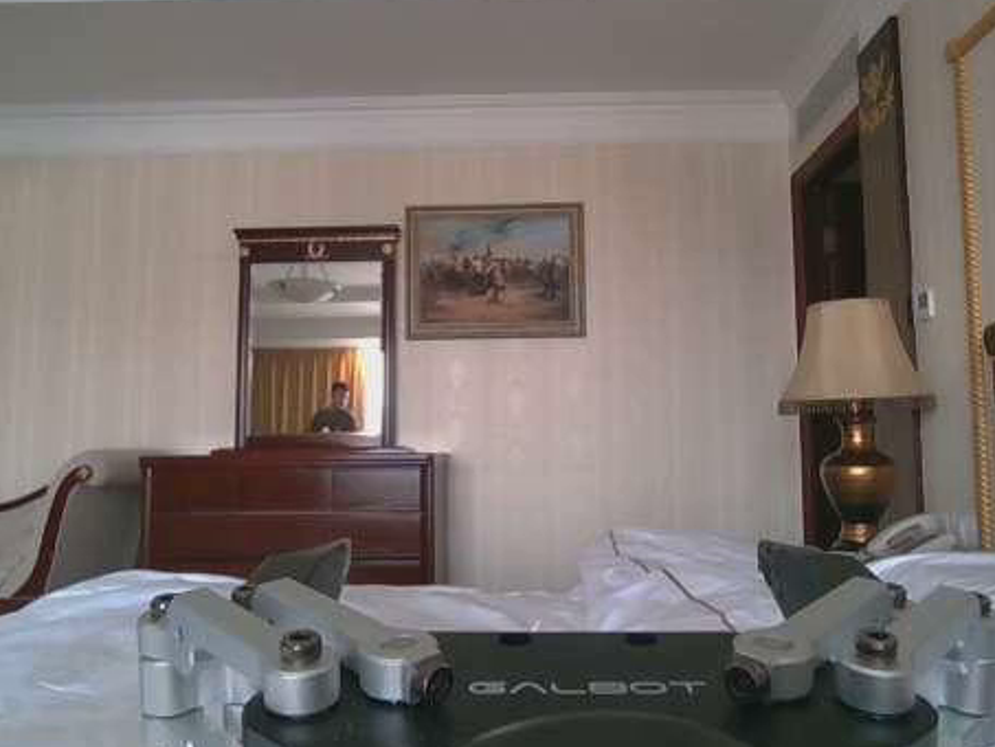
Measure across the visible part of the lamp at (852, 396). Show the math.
Physical size ≈ 54.9 cm
Edge pixels: (813, 304), (892, 490)
Size in the image = √((892 − 813)² + (490 − 304)²) = 202 px
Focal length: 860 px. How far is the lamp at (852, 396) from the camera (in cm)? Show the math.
Distance from the camera = focal length × physical size / size in the image = 860 × 54.9 / 202 = 233.7 cm
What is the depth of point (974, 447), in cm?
214.2
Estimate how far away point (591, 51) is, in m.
3.338
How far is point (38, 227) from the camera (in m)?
3.778
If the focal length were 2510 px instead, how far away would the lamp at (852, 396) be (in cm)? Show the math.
Distance from the camera = focal length × physical size / size in the image = 2510 × 54.9 / 202 = 682.2 cm
